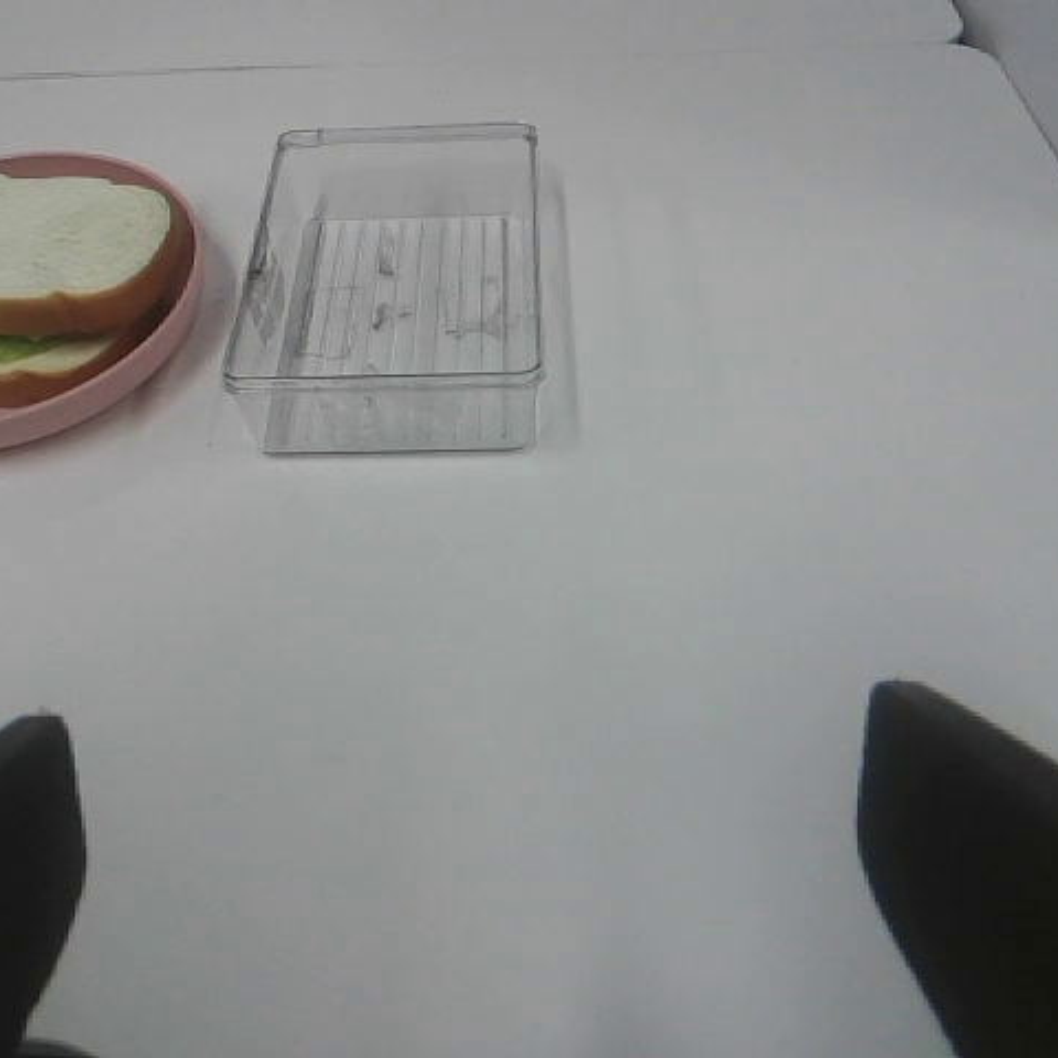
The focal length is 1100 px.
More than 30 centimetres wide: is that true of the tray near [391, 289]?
no

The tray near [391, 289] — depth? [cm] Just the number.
55.3

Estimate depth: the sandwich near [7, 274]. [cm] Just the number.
48.8

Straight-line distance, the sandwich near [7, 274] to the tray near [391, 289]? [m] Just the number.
0.177

